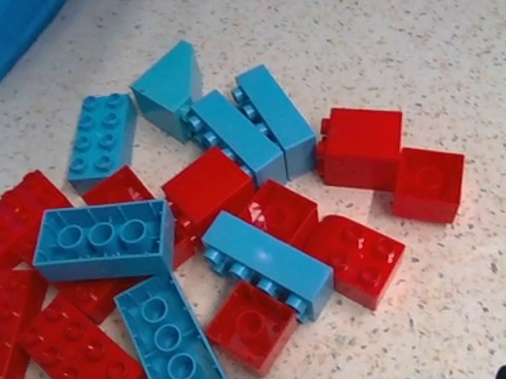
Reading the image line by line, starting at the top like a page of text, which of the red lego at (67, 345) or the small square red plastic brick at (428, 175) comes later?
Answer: the red lego
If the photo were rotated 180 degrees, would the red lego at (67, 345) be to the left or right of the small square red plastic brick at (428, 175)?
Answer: right
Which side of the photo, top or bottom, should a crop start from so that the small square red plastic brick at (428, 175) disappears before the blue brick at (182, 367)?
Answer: top
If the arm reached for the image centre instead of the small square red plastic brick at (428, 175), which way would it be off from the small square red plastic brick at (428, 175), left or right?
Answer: left
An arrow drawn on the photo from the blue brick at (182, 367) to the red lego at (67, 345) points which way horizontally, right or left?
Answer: left
